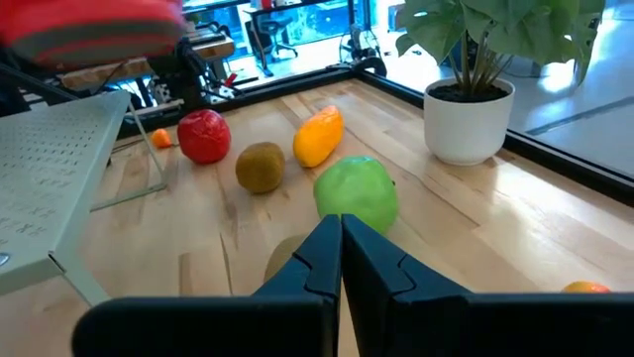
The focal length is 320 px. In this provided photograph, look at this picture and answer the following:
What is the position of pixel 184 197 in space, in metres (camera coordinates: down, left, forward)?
(0.028, 0.169, 0.418)

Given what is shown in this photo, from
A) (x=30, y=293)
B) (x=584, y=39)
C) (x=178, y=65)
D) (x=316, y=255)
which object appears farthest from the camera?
(x=178, y=65)

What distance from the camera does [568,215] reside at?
292 millimetres

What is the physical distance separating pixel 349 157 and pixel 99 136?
20.8cm

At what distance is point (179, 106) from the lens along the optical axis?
0.674 m

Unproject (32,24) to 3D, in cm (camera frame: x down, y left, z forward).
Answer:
(-10.7, 19.9, 22.5)

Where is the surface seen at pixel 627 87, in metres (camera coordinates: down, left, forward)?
(-0.667, -2.361, 2.404)

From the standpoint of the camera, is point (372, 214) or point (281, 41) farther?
point (281, 41)

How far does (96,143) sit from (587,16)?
404 mm

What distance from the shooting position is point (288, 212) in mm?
359

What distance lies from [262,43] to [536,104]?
3237 millimetres

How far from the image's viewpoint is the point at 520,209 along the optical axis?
30.7cm

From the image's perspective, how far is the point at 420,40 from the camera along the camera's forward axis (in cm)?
28.3

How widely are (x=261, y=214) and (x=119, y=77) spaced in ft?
4.844

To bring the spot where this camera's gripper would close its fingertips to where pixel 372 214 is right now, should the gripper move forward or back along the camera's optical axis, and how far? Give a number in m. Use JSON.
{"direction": "forward", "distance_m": 0.156}

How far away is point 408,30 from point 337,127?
18.0 centimetres

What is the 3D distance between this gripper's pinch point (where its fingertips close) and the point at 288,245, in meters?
0.152

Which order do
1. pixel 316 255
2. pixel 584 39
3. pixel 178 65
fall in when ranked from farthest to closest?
pixel 178 65
pixel 584 39
pixel 316 255

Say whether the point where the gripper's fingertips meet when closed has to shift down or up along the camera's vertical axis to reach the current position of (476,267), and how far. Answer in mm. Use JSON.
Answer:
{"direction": "down", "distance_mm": 55}

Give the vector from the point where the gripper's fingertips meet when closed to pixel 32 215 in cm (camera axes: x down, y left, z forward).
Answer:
(0.2, 15.7, 5.6)

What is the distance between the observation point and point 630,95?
229.3 cm

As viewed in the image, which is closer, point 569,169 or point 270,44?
point 569,169

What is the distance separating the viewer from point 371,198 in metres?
0.265

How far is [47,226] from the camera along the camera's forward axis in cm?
15.4

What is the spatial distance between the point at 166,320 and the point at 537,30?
30.3 cm

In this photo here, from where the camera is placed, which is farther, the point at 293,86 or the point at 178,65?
the point at 293,86

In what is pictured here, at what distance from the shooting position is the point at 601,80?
8.519 feet
